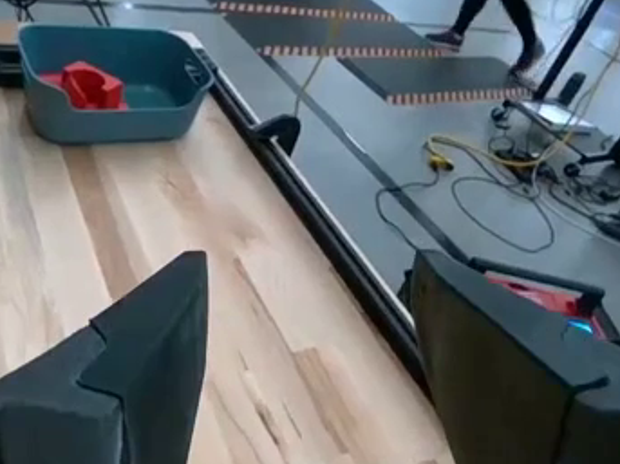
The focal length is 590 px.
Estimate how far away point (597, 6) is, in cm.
321.1
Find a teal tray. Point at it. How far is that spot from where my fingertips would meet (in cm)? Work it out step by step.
Where the fingertips would meet: at (306, 278), depth ≈ 10.9 cm
Teal tray: at (143, 56), depth ≈ 76.2 cm
Ahead = object depth - fingertip depth = 76.2 - 10.9 = 65.3 cm
Right of the fingertips ≈ -14.8 cm
Down from the fingertips ≈ -17.8 cm
Straight-line distance = sqrt(ahead^2 + right^2 + down^2) = sqrt(65.3^2 + (-14.8)^2 + (-17.8)^2) = 69.3 cm
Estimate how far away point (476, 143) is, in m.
3.18
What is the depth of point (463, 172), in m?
2.87
